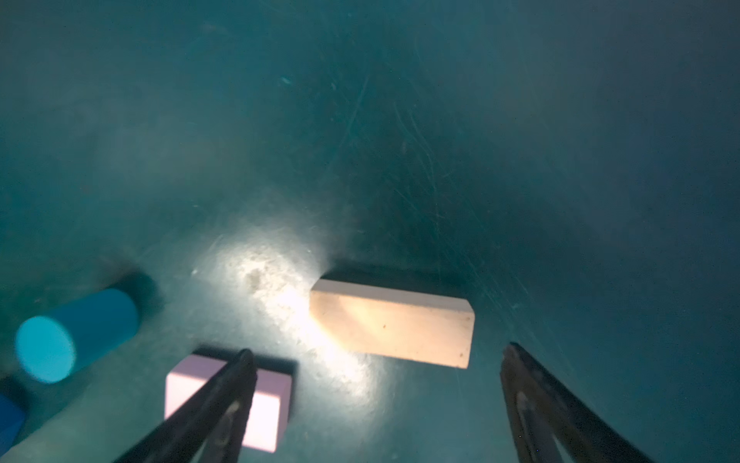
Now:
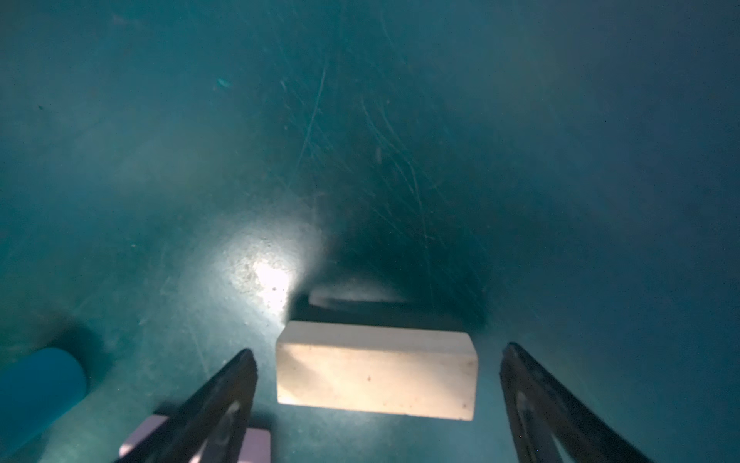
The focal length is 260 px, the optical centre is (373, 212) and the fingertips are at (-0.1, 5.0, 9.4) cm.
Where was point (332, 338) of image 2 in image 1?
[355, 291]
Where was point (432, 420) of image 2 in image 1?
[434, 366]
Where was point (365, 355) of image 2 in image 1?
[382, 306]
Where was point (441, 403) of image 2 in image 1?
[442, 351]
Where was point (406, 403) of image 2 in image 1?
[413, 349]
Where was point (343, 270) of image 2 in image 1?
[367, 239]
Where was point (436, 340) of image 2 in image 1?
[441, 300]
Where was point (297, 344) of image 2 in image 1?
[327, 293]
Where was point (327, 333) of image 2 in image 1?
[352, 287]
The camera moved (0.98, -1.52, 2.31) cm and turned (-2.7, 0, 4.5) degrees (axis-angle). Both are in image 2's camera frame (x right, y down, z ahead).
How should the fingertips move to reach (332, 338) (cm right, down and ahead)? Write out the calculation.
Match in image 1: (355, 291)
Lens distortion: small
Corrected for the turn = (355, 291) rotated by (2.7, 0, -4.5) degrees = (361, 279)
Disparity in y = 279 - 338 = -59 px
Pixels from centre = 279 - 212 = 67 px
Depth = (focal length · move down - pixels from centre · move ahead) / disparity = (260 · (-1.52) - 67 · 2.31) / (-59) = (-395.2 - 154.77) / (-59) = -549.97 / (-59) = 9.3 cm
Right of the camera ≈ -1.5 cm
Down from the camera ≈ 4.2 cm
Offset = (right, down, depth) - fingertips = (-1.5, 4.2, 9.3) - (-0.1, 5.0, 9.4) = (-1.4, -0.8, -0.1) cm
Would closing now pinch that exact spot? yes
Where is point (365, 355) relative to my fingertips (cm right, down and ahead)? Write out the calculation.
Match in image 1: (382, 306)
Lens distortion: small
Corrected for the turn = (382, 306) rotated by (2.7, 0, -4.5) degrees = (389, 291)
Disparity in y = 291 - 355 = -64 px
Pixels from centre = 291 - 212 = 79 px
Depth = (focal length · move down - pixels from centre · move ahead) / disparity = (260 · (-1.52) - 79 · 2.31) / (-64) = (-395.2 - 182.49) / (-64) = -577.69 / (-64) = 9.0 cm
Right of the camera ≈ -0.3 cm
Down from the camera ≈ 4.7 cm
Offset = (right, down, depth) - fingertips = (-0.3, 4.7, 9.0) - (-0.1, 5.0, 9.4) = (-0.2, -0.3, -0.4) cm
Would closing now pinch that exact spot? yes
